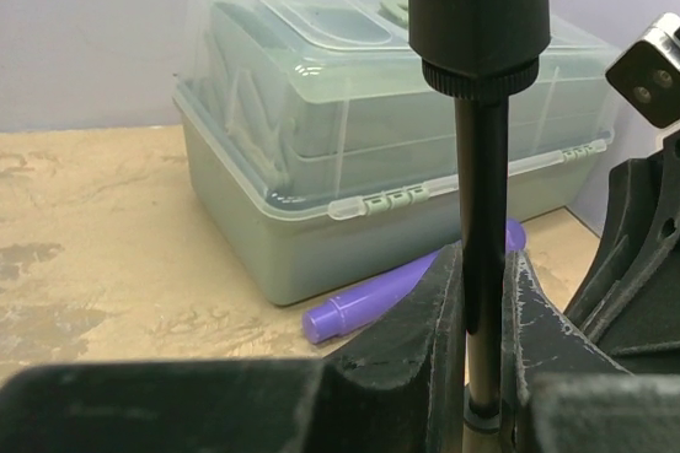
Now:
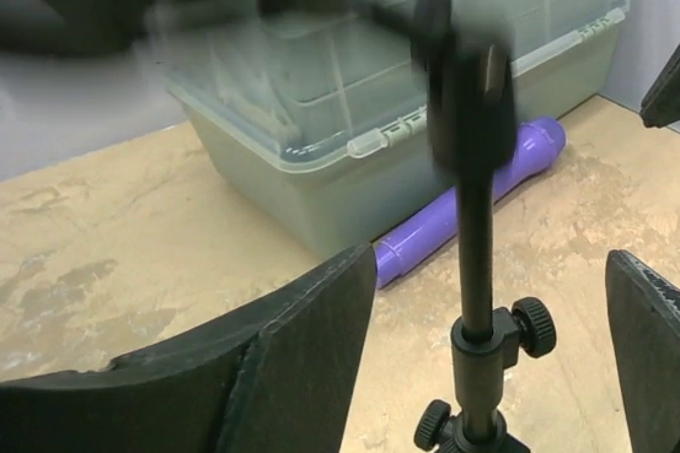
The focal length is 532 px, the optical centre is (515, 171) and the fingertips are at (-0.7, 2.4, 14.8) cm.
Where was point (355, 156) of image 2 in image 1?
[333, 217]
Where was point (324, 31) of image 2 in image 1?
[342, 102]
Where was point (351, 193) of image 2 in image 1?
[317, 247]
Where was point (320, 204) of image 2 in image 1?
[286, 250]
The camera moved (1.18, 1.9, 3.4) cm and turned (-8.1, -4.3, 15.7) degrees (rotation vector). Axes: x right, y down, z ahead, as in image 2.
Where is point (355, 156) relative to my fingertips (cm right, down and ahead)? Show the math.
Same point in image 1: (333, 217)
Lens distortion: small
With the camera's turn undone = (333, 217) rotated by (8.1, 4.3, -15.7) degrees = (386, 183)
Disparity in x = 386 - 355 = 31 px
Pixels from centre = 386 - 515 = -129 px
Depth = (focal length · move right - pixels from centre · move ahead) / disparity = (532 · 1.18 - (-129) · 3.4) / 31 = (627.76 - (-438.6)) / 31 = 1066.36 / 31 = 34.4 cm
Right of the camera = (x - centre x) · depth / focal length = (355 - 515) · 34.4 / 532 = -10.3 cm
Down from the camera = (y - centre y) · depth / focal length = (156 - 171) · 34.4 / 532 = -1.0 cm
Offset = (right, down, depth) - fingertips = (-10.3, -1.0, 34.4) - (-0.7, 2.4, 14.8) = (-9.6, -3.4, 19.6) cm
If I closed now, would that point be between the fingertips? no
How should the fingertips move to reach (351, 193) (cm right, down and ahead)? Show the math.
Same point in image 1: (317, 247)
Lens distortion: small
With the camera's turn undone = (317, 247) rotated by (8.1, 4.3, -15.7) degrees = (380, 215)
Disparity in x = 380 - 351 = 29 px
Pixels from centre = 380 - 515 = -135 px
Depth = (focal length · move right - pixels from centre · move ahead) / disparity = (532 · 1.18 - (-135) · 3.4) / 29 = (627.76 - (-459)) / 29 = 1086.76 / 29 = 37.5 cm
Right of the camera = (x - centre x) · depth / focal length = (351 - 515) · 37.5 / 532 = -11.6 cm
Down from the camera = (y - centre y) · depth / focal length = (193 - 171) · 37.5 / 532 = 1.6 cm
Offset = (right, down, depth) - fingertips = (-11.6, 1.6, 37.5) - (-0.7, 2.4, 14.8) = (-10.9, -0.8, 22.7) cm
If I closed now, would that point be between the fingertips? no
